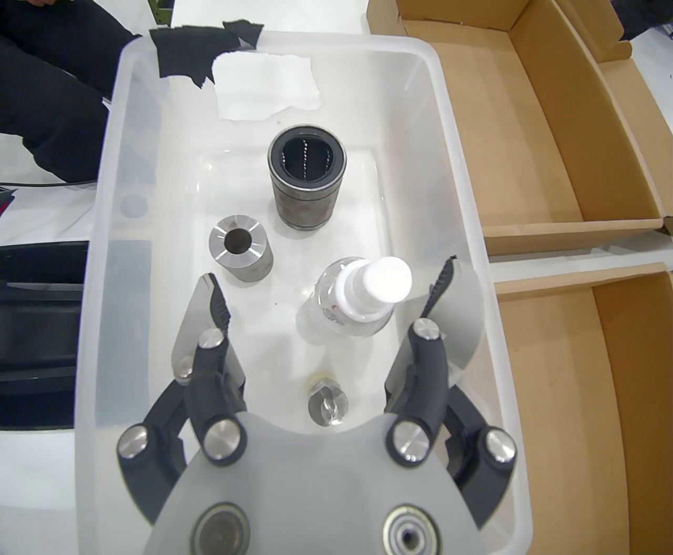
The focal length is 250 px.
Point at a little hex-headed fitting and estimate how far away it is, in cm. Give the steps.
Location: (328, 401)
Endpoints: (310, 415), (343, 392)
Size in the image = √((343 − 310)² + (415 − 392)²) = 40 px
Physical size ≈ 2.4 cm
Distance = focal length × physical size ÷ size in the image = 250 × 2.4 ÷ 40 = 15.0 cm
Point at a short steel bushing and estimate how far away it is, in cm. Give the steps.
Location: (240, 256)
Endpoints: (225, 269), (262, 225)
Size in the image = √((262 − 225)² + (269 − 225)²) = 57 px
Physical size ≈ 3.7 cm
Distance = focal length × physical size ÷ size in the image = 250 × 3.7 ÷ 57 = 16.2 cm
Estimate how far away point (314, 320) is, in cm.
20.8
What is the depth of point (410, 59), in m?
0.161
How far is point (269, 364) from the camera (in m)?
0.198
